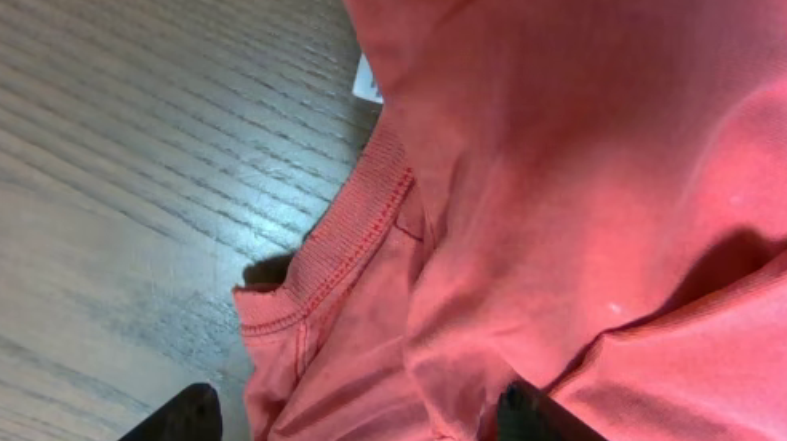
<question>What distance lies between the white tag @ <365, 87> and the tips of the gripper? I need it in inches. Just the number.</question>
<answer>3.9</answer>
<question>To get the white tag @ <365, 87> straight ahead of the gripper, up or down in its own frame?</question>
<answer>up</answer>
